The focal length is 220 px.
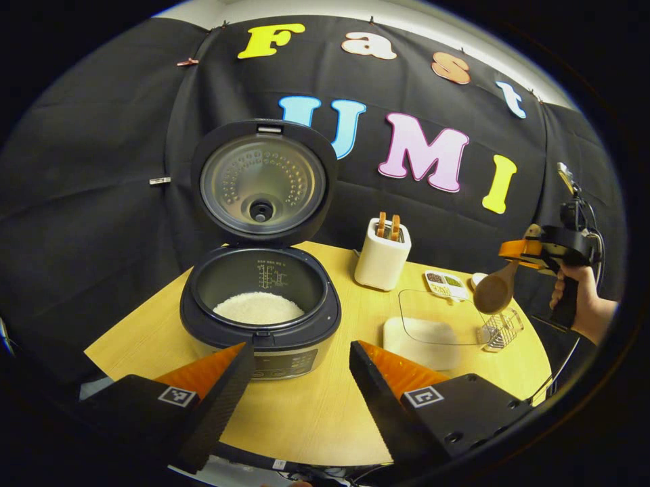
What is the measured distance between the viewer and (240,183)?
319 mm

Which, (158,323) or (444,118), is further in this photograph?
(444,118)

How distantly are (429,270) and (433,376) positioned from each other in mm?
752

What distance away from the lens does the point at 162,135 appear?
63.1 centimetres

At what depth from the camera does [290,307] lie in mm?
390

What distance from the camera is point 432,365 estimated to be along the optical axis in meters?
0.33

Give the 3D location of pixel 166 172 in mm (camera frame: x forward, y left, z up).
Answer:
(730, 697, 376)

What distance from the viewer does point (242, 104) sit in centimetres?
67.9

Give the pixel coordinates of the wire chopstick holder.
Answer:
(502, 330)

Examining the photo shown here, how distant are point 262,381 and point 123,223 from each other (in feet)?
2.67

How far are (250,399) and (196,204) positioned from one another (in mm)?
372

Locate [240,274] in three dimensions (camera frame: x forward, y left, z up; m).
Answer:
(0.387, 0.162, -0.069)

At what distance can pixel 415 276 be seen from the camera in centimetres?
70.5

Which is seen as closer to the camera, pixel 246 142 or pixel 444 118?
pixel 246 142

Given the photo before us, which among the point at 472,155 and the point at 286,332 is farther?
the point at 472,155

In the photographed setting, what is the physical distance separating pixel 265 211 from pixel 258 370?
0.936ft

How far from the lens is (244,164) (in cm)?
29.3

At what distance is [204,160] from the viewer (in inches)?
10.18

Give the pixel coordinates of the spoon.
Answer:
(493, 291)
